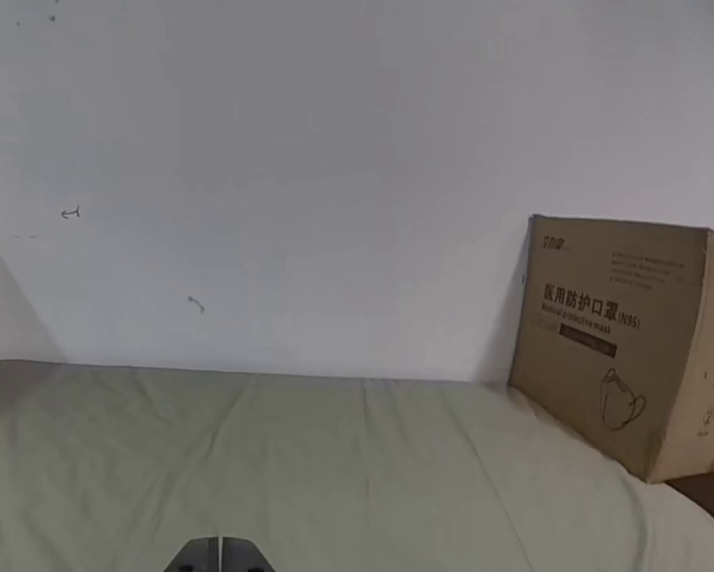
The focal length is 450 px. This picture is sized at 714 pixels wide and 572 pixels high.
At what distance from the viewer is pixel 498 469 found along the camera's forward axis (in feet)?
2.489

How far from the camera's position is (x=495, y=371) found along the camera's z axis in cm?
134.7

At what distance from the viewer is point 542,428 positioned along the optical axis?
0.990 metres

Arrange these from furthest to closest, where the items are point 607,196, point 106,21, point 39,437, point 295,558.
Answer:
point 607,196 > point 106,21 > point 39,437 > point 295,558

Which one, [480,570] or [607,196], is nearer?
[480,570]

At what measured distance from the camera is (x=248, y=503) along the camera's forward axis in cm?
54.7

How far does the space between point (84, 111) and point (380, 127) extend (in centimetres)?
75.1

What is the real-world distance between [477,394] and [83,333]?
3.467 ft

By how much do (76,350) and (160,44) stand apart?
0.832 m

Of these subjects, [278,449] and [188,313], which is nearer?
[278,449]

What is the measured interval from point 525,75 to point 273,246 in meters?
0.902

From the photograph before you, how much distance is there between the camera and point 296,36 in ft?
3.483

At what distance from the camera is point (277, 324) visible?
3.757 ft

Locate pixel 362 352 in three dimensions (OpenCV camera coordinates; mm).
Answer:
(18, 176, 1220)

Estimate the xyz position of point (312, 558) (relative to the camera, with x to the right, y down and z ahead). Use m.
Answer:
(-0.037, 0.312, 0.459)

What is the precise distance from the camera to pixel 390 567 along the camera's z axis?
1.522 ft

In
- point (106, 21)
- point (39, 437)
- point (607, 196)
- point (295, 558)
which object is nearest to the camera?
point (295, 558)

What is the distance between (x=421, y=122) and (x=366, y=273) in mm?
430

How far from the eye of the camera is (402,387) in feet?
3.773

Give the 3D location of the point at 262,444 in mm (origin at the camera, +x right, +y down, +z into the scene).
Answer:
(-155, 271, 730)

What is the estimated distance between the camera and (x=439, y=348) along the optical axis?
1.282 m

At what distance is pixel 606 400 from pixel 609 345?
12.1 centimetres

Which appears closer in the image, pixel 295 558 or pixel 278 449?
pixel 295 558
